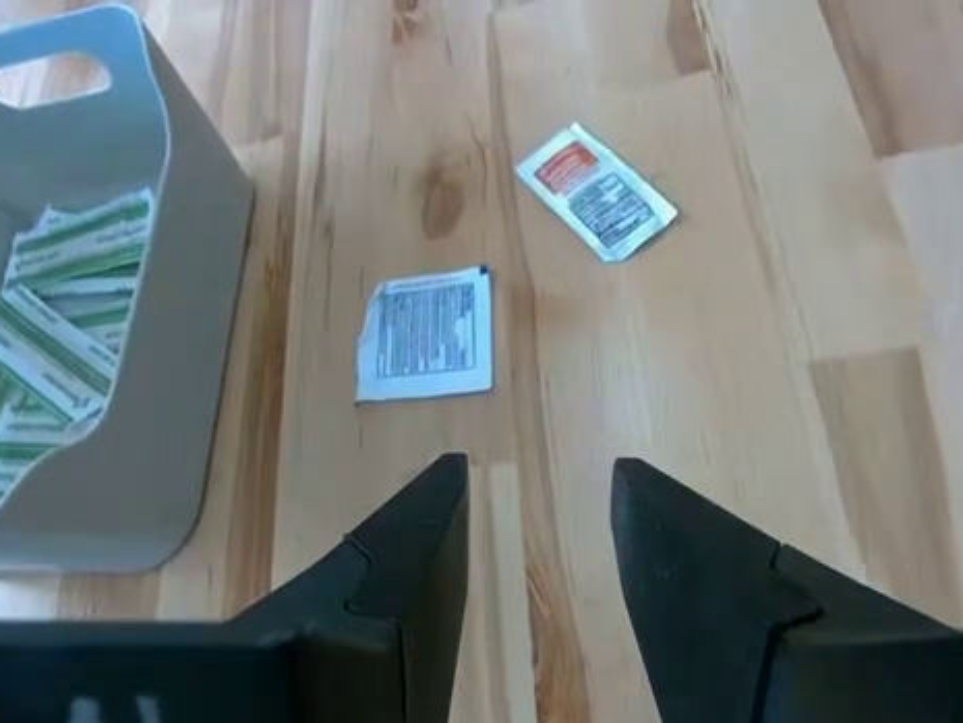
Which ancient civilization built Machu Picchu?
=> The Inca
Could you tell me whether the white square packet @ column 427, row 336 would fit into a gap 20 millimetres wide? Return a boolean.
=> false
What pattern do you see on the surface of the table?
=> Wood grain
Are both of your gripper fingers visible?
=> Yes, both of my gripper fingers are visible.
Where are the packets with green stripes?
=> In the grey bin
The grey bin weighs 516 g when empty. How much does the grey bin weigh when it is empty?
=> 516 g
